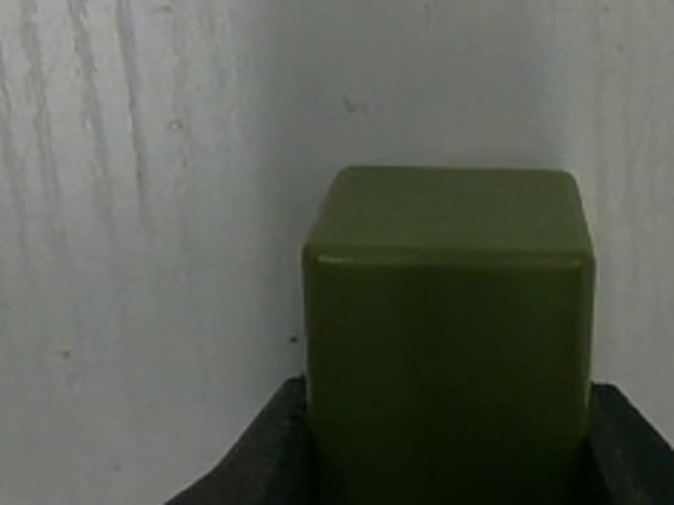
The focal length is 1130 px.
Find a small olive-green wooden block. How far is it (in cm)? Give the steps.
Location: (448, 279)
Endpoints: (316, 441), (580, 441)
Span in pixels = 580 − 316 = 264 px
Real span ≈ 2.8 cm
Distance = focal length × real span ÷ span in pixels = 1130 × 2.8 ÷ 264 = 12.0 cm
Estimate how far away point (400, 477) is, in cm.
12.2
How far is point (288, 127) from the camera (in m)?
0.136
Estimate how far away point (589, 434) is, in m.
0.119
